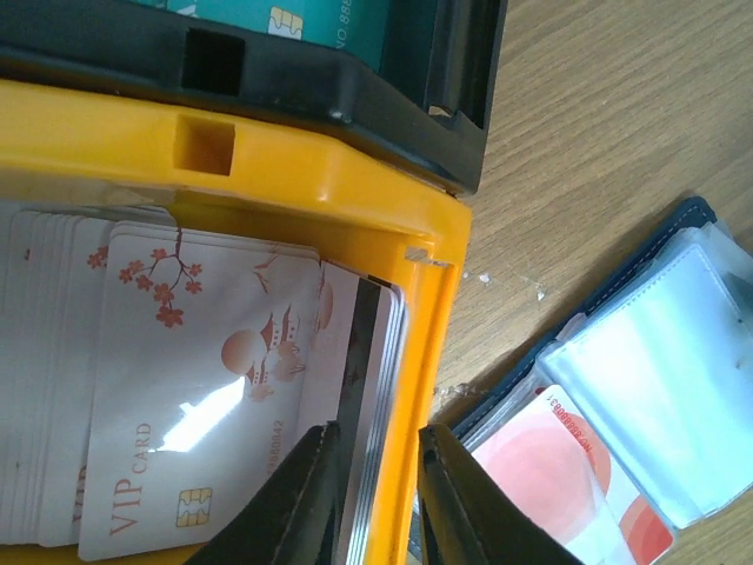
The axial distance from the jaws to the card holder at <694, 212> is 85 mm.
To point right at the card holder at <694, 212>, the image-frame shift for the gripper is up.
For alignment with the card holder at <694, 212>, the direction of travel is right.
